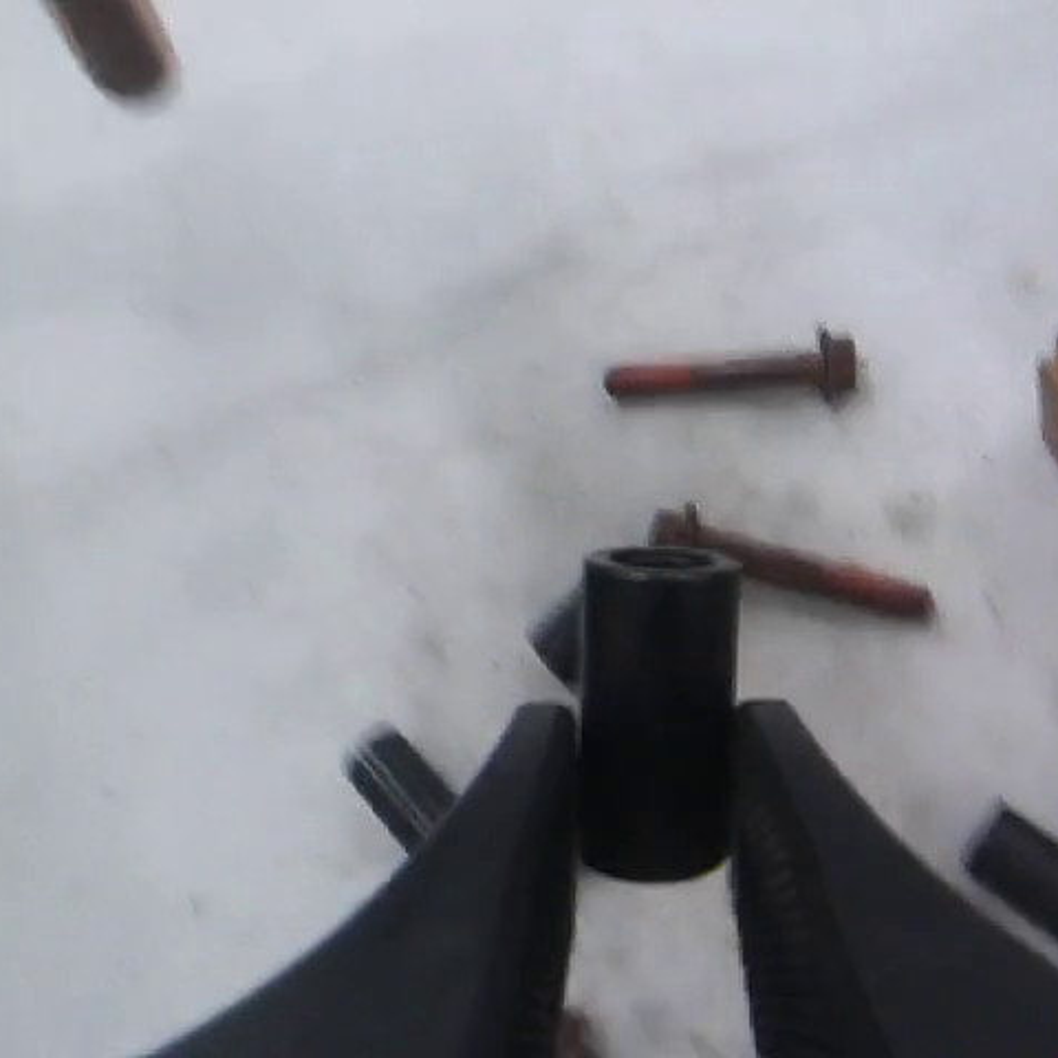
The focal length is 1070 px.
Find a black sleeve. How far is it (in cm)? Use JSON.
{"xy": [662, 708], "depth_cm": 11.2}
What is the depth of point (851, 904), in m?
0.077
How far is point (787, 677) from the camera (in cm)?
27.0
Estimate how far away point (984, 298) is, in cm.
29.2
